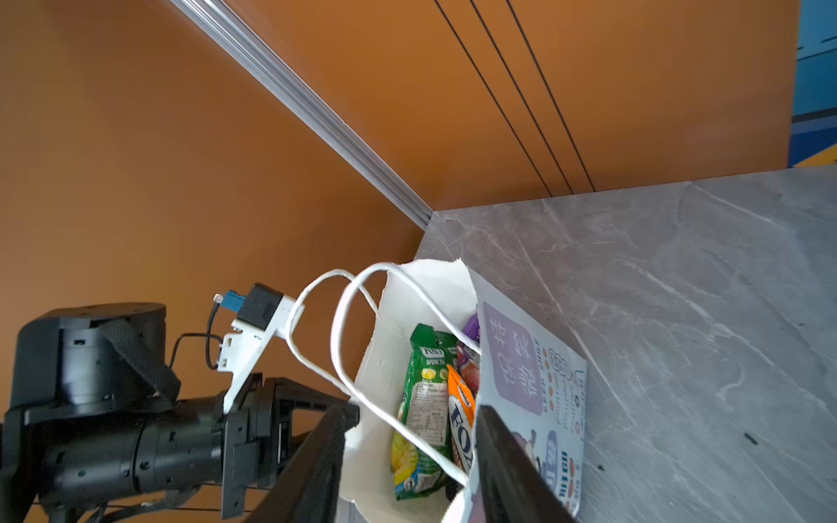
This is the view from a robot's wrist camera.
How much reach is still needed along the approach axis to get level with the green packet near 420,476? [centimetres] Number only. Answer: 10.5
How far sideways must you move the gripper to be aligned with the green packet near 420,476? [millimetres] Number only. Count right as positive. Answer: 14
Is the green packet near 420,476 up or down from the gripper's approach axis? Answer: down
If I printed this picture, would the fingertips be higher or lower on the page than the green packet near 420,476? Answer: higher
